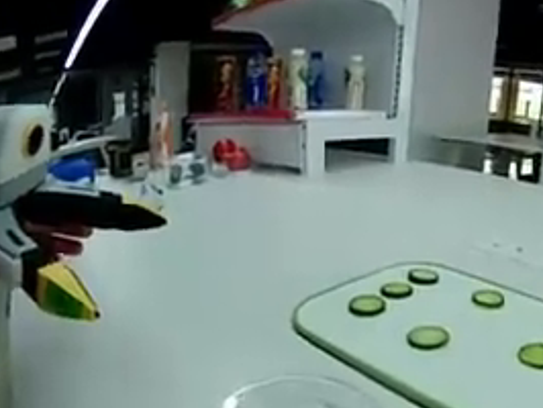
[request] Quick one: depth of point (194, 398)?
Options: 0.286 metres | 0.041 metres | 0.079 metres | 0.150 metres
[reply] 0.286 metres
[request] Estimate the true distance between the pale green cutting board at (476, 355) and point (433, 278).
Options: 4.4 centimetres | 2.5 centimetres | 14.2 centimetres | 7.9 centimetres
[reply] 14.2 centimetres
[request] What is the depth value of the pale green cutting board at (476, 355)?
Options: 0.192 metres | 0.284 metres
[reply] 0.284 metres
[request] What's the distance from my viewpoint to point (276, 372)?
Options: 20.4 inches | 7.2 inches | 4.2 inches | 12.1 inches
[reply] 12.1 inches
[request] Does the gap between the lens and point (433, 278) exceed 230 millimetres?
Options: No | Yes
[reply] Yes
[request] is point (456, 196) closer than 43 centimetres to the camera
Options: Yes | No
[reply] No
